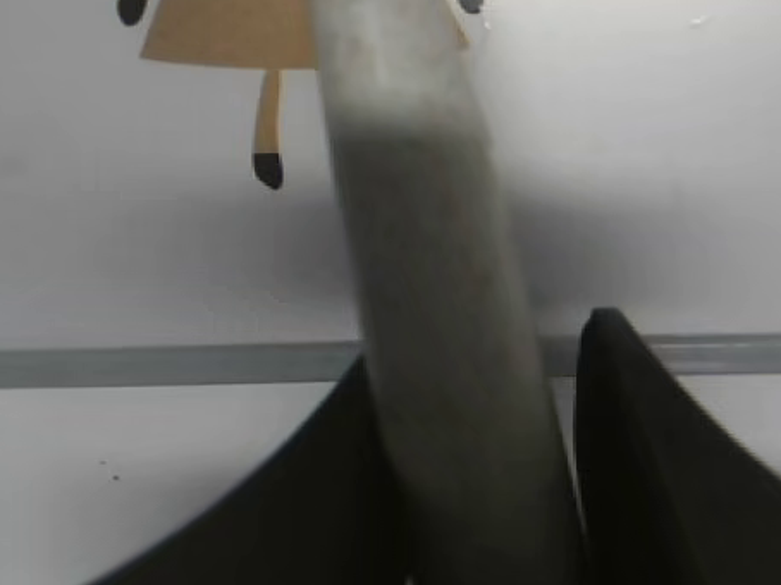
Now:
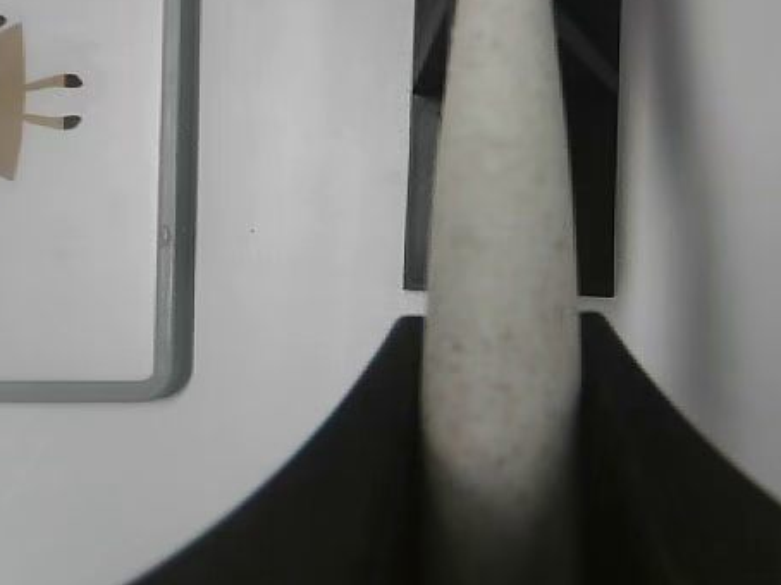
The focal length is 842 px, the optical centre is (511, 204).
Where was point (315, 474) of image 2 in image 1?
on the gripper
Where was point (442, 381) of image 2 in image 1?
moved
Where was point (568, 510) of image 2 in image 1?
on the gripper
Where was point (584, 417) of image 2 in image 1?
on the gripper
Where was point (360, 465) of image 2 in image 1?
on the gripper
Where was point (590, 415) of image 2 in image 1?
on the gripper
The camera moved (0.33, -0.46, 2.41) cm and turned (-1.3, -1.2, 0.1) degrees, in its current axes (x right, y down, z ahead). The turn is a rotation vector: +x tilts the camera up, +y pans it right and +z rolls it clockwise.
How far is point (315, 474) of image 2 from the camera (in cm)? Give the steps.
In image 1: it moves with the camera, so can't triangulate
Estimated depth: about 7.9 cm
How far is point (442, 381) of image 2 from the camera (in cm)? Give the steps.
In image 1: it moved, so can't triangulate
Estimated depth: about 9.3 cm
